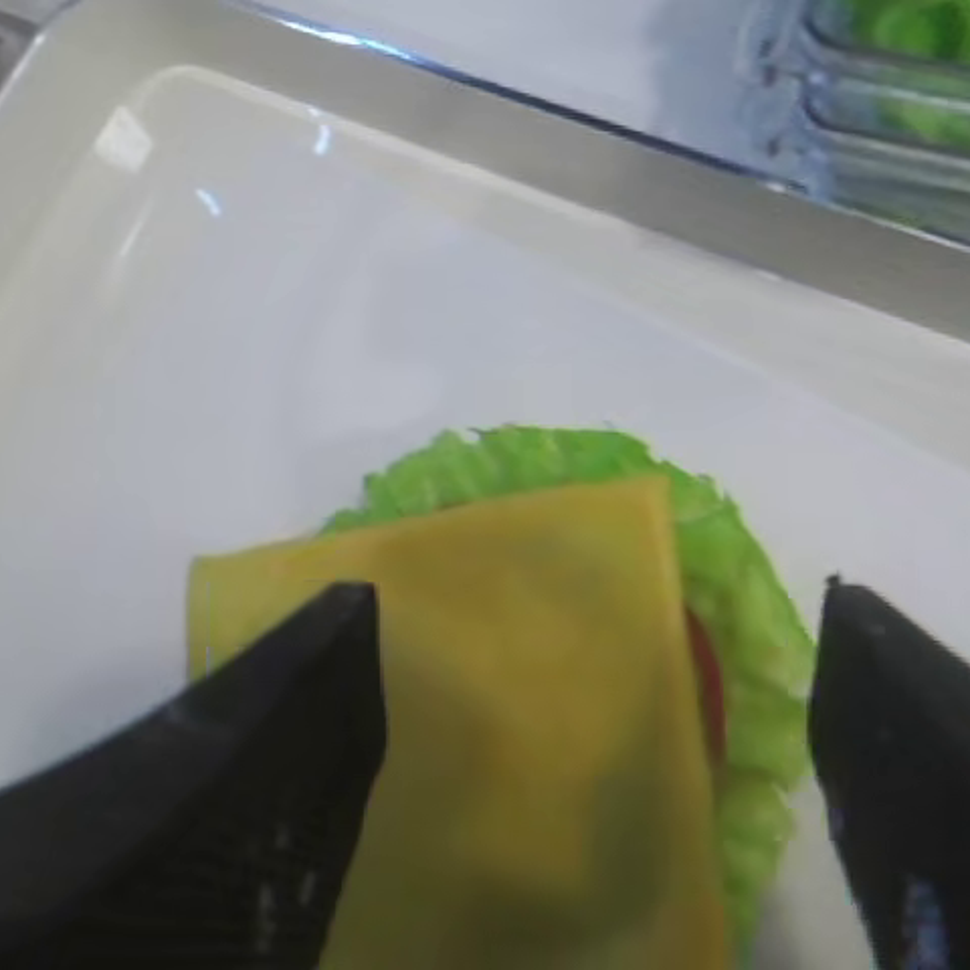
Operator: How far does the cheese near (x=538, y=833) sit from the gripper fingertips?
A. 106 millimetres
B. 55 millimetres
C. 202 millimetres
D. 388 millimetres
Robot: B. 55 millimetres
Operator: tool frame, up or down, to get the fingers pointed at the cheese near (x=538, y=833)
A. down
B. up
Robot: A. down
